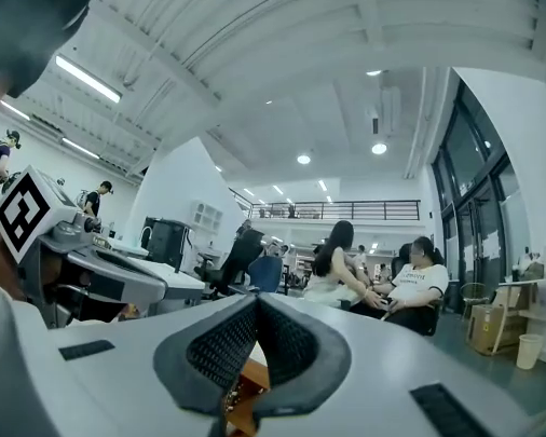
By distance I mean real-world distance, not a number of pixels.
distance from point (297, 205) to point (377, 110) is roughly 4.9m
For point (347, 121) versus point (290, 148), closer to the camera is point (347, 121).
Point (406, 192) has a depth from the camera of 5.5m.
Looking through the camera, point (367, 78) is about 3.0m away.
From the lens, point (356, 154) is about 5.7m away.
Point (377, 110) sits 3.8m from the camera.
